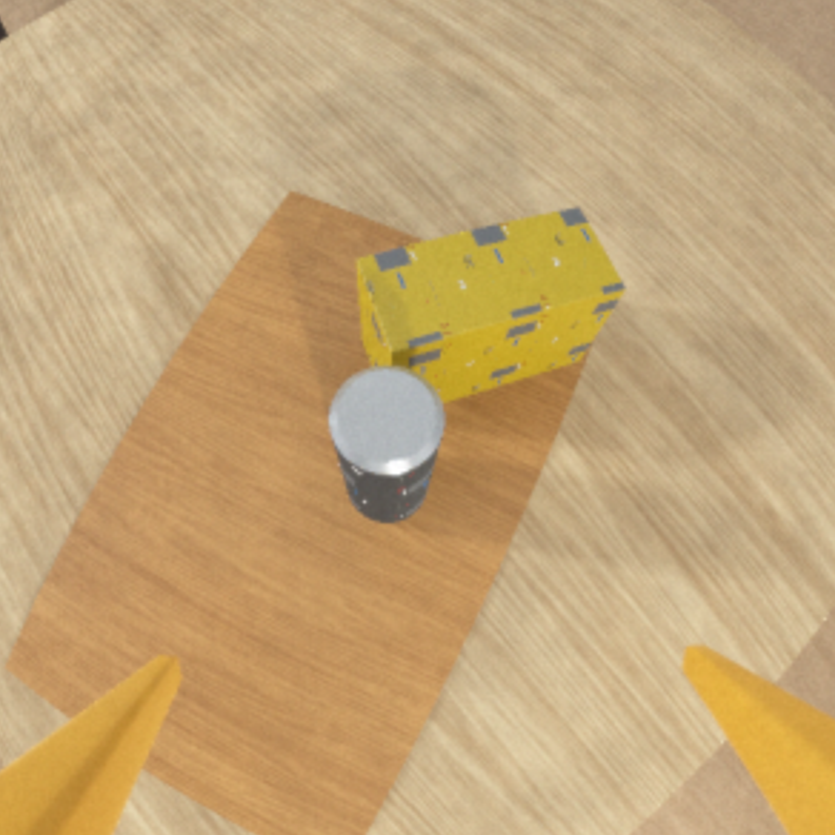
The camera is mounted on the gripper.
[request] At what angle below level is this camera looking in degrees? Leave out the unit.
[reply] 70
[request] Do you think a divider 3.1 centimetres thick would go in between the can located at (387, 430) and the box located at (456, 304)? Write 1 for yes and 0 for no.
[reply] 0
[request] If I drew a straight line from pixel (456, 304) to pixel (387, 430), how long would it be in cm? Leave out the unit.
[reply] 9.7
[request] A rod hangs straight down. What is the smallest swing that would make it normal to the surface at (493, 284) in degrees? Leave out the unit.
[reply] 0
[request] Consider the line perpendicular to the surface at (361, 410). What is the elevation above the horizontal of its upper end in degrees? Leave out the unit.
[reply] 90
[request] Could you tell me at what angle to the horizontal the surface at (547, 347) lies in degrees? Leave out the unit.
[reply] 90
